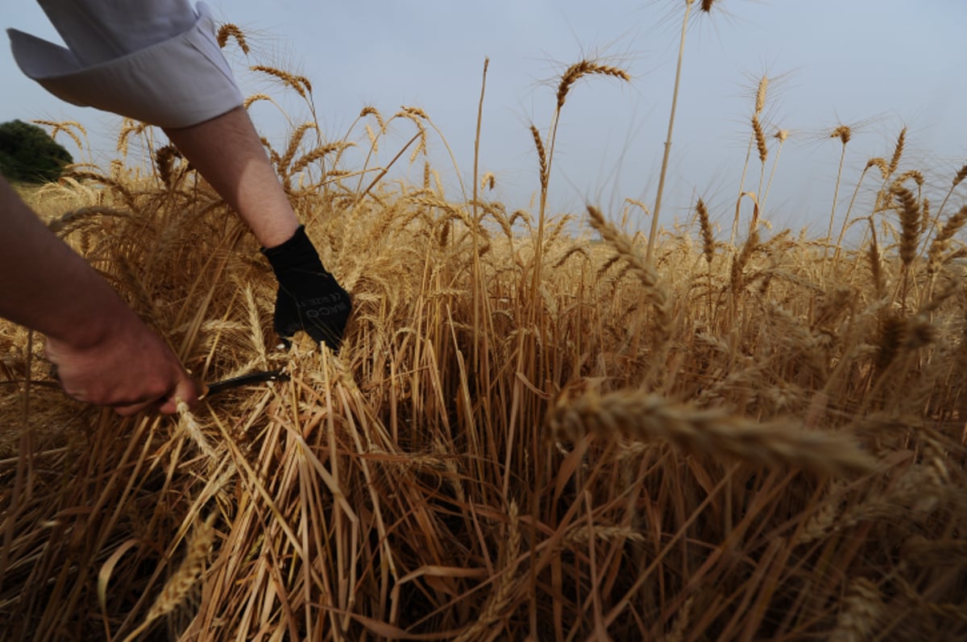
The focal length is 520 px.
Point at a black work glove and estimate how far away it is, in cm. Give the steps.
Pixel: (306, 293)
Edge pixels: (286, 241), (333, 351)
Apparent span = sqrt((333 - 286)^2 + (351 - 241)^2) = 120 px
Physical span ≈ 15.0 cm
Depth = focal length * physical span / apparent span = 520 * 15.0 / 120 = 65.0 cm
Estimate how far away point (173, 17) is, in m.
0.62
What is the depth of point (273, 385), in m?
0.59
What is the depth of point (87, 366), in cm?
45.2
